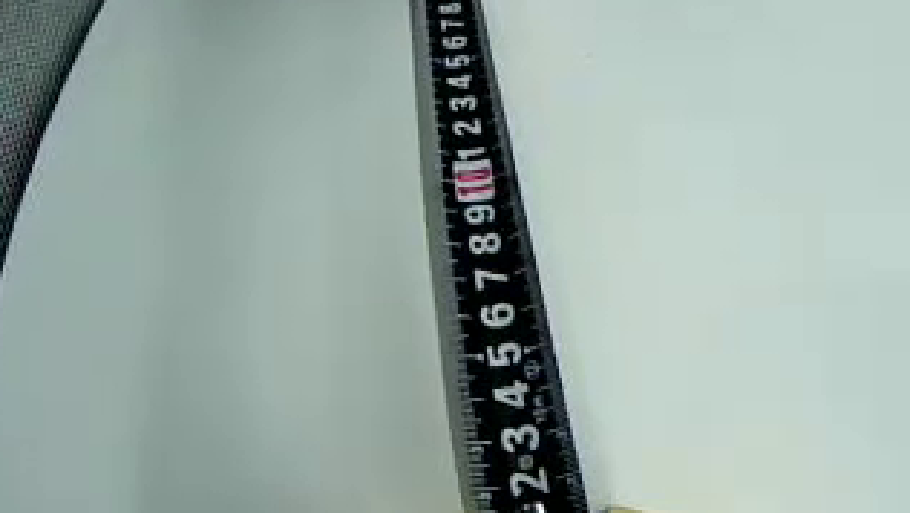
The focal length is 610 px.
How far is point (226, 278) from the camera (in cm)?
16.9
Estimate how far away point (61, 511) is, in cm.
13.1
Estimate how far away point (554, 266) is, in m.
0.165
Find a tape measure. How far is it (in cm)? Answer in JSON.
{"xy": [519, 462], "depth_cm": 12.3}
